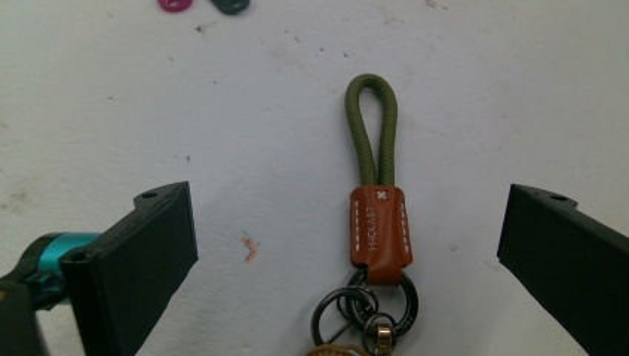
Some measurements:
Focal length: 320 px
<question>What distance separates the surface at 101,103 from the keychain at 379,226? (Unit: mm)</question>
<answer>152</answer>
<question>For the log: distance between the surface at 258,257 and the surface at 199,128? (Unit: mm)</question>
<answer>72</answer>
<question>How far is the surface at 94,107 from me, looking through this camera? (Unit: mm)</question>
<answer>164</answer>
